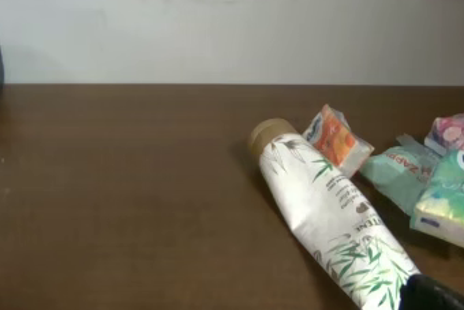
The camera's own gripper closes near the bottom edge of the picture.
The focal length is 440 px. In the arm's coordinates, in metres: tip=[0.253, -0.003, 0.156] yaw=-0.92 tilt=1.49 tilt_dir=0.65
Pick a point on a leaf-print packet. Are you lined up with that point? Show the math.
Leaf-print packet: pixel (336, 226)
Spot straight below the gripper: below the image
Offset right in the image ≈ 0.119 m
Offset up in the image ≈ 0.188 m
Image right, in the arm's axes = (cos(yaw), sin(yaw)) = (cos(-0.92), sin(-0.92)) = (0.606, -0.796)
Image up, in the arm's axes = (-sin(yaw), cos(yaw)) = (0.796, 0.606)
Move = offset right × image right + offset up × image up = 0.119 × (0.606, -0.796) + 0.188 × (0.796, 0.606) = (0.222, 0.019) m
Goal = tip + move = (0.253, -0.003) + (0.222, 0.019) = (0.475, 0.016) m
Distance to move = √(0.222² + 0.019²) = 0.223 m
Lined up (within 0.02 m)? 0.223 ≥ 0.02, so no
